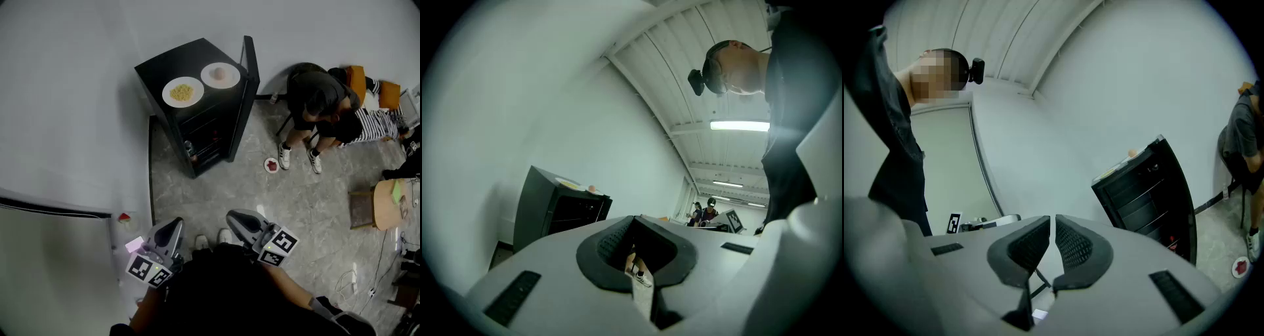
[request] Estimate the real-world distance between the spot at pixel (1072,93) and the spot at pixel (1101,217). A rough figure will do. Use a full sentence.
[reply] The estimated distance from the spot at pixel (1101,217) to the spot at pixel (1072,93) is 59 inches.
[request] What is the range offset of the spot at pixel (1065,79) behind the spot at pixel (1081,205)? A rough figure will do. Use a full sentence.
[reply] Behind the spot at pixel (1081,205), at a greater camera distance, sits the spot at pixel (1065,79), by 9 inches.
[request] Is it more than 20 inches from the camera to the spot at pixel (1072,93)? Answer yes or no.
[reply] yes
